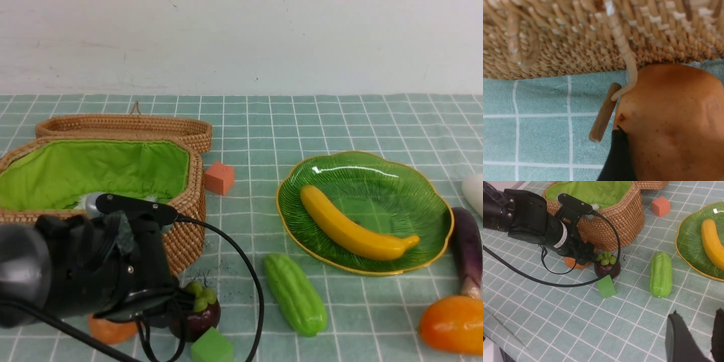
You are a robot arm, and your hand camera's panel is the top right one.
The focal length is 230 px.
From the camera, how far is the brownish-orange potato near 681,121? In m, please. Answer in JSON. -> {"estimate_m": 0.099}
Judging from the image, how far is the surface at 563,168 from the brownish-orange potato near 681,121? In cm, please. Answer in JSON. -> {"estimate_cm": 10.0}
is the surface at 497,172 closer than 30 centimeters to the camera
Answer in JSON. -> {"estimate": true}
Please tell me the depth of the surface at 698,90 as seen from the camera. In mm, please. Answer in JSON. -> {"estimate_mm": 102}
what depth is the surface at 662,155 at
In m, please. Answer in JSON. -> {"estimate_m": 0.099}
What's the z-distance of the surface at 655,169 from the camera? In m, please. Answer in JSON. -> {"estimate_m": 0.098}
